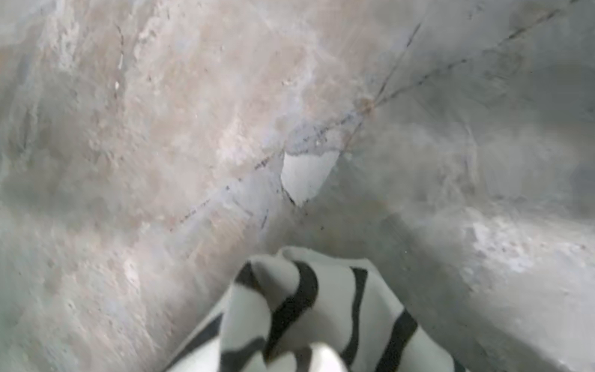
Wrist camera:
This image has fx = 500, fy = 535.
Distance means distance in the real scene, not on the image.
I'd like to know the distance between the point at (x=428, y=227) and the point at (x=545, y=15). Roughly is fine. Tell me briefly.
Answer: They're about 0.06 m apart.
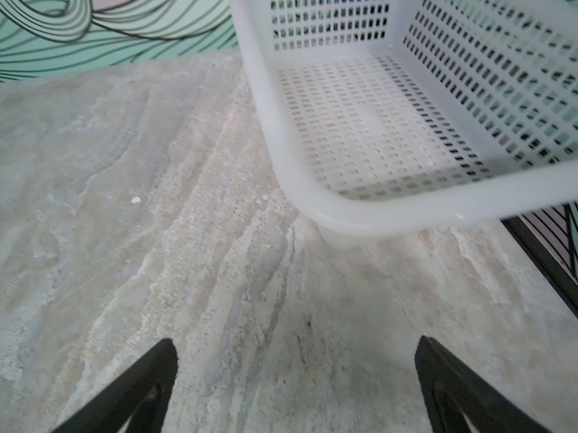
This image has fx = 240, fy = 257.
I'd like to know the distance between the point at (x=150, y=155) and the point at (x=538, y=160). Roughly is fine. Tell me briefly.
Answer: They're about 0.37 m apart.
